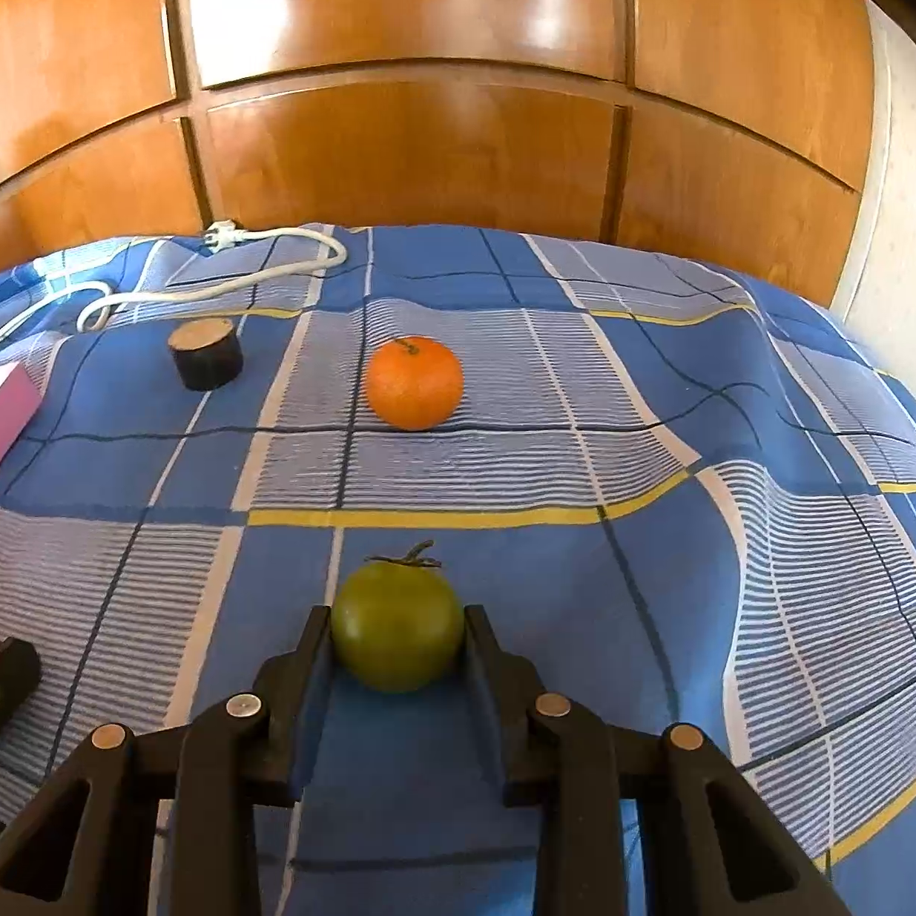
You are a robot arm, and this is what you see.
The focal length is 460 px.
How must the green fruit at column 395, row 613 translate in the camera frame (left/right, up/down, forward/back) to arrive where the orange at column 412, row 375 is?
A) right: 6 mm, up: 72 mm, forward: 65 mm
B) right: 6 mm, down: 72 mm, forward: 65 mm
A
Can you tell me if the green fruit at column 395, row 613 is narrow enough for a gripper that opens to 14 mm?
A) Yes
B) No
B
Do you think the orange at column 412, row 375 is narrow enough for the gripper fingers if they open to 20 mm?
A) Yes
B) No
B
